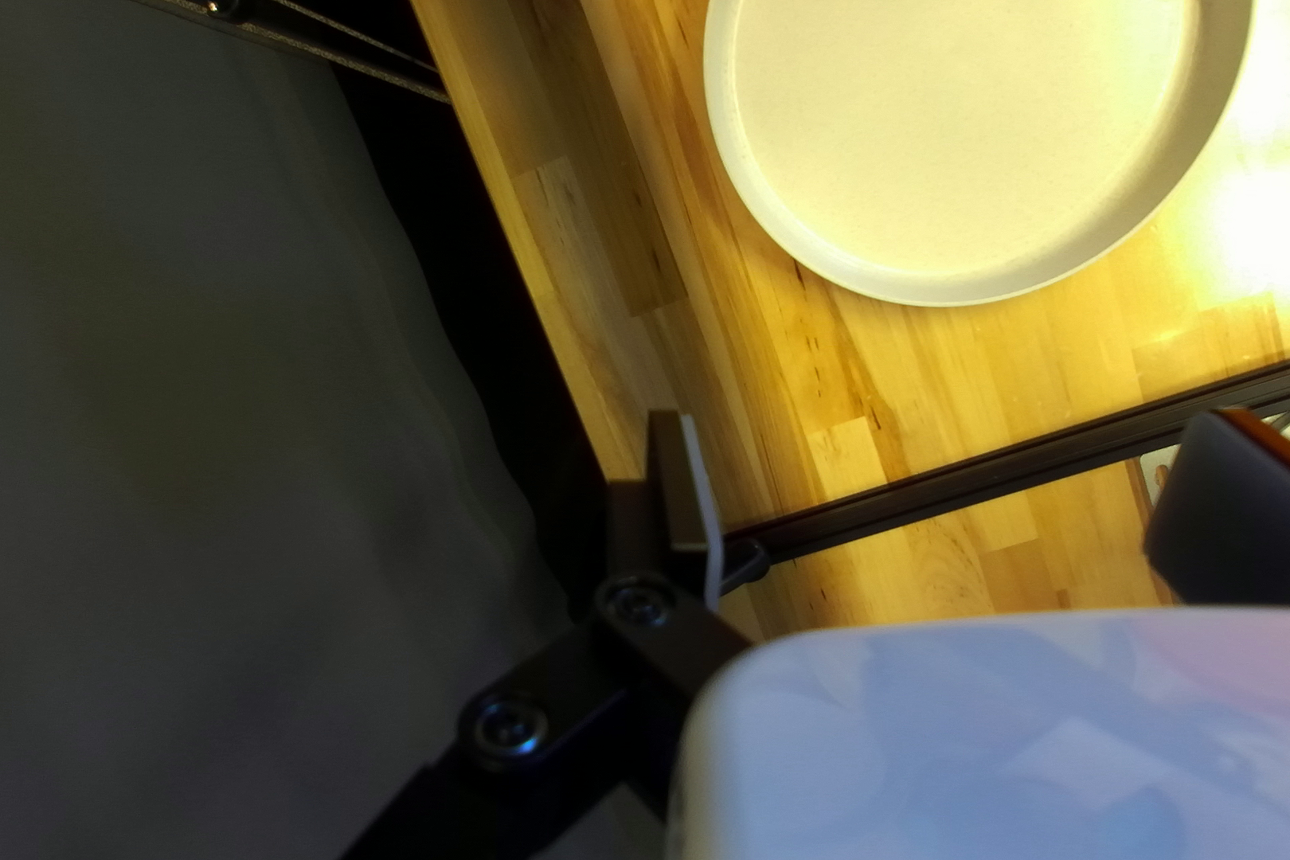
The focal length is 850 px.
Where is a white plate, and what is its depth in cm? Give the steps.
Position in the image: (961, 135)
Edge pixels: (720, 152), (1198, 152)
Span in the image = 1198 − 720 = 478 px
Actual span ≈ 22.5 cm
Depth = focal length × actual span / span in the image = 850 × 22.5 / 478 = 40.0 cm
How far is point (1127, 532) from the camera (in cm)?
48.2
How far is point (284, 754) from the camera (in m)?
0.401
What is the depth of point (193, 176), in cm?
46.5
